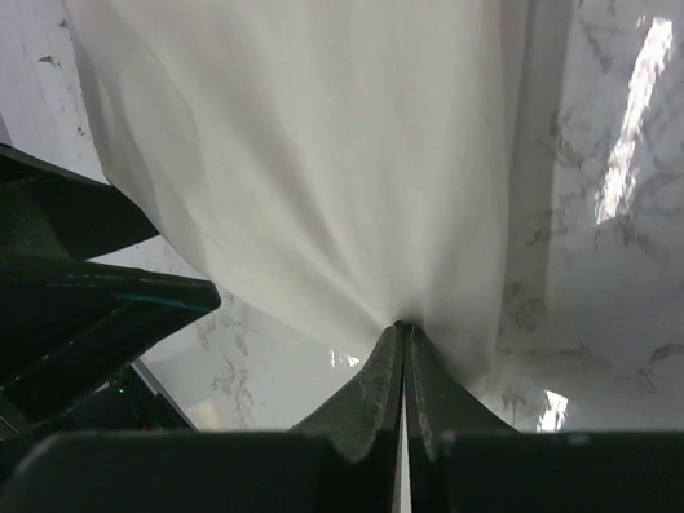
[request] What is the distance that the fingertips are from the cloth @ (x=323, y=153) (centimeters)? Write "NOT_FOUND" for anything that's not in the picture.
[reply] 6.0
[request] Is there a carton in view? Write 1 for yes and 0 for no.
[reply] 0
